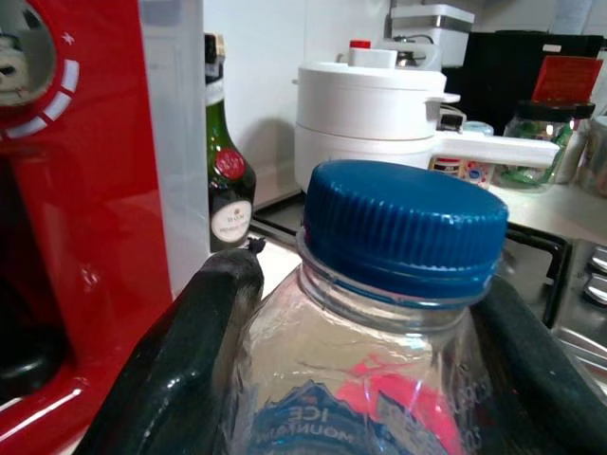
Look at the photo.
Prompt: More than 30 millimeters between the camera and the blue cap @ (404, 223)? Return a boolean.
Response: True

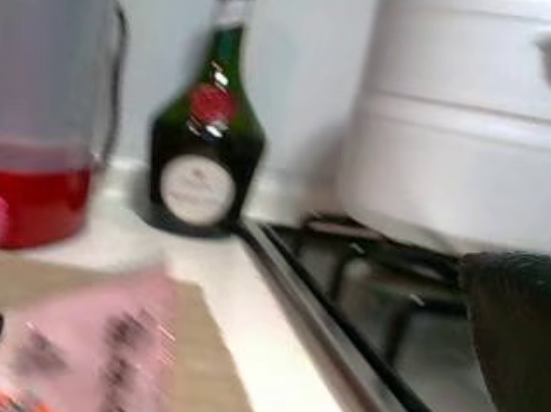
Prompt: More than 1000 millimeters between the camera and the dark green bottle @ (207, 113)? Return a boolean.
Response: False

